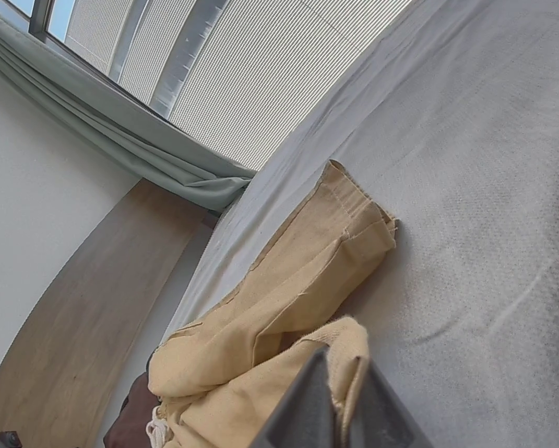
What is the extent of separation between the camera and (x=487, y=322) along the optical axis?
0.262 ft

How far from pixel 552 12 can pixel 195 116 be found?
1329 millimetres

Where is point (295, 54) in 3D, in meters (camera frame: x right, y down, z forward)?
(0.040, -0.670, 0.969)

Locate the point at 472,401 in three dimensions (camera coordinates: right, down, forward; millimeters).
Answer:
(63, 64, 70)

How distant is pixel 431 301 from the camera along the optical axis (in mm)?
110

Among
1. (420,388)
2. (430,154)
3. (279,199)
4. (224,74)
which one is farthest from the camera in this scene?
(224,74)

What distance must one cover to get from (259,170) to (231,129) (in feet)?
0.79

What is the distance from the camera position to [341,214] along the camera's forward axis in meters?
0.24

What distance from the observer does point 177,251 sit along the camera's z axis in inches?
50.23

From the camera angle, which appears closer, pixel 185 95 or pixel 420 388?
pixel 420 388

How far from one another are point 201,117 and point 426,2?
1044mm

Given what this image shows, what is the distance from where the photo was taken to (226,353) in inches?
6.23

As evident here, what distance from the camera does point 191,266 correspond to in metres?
1.27

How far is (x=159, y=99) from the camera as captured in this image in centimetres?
123.8

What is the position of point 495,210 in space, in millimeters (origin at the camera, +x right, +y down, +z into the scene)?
(98, -5, 99)

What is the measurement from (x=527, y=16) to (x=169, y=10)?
132.2cm

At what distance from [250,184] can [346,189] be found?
1017 millimetres

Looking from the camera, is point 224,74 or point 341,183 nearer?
point 341,183

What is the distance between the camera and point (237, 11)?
0.91 metres

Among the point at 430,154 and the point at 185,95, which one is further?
the point at 185,95

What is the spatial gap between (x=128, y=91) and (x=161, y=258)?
2.786 ft

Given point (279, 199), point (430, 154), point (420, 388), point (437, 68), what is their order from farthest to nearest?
point (279, 199)
point (437, 68)
point (430, 154)
point (420, 388)

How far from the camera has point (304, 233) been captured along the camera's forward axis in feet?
0.95
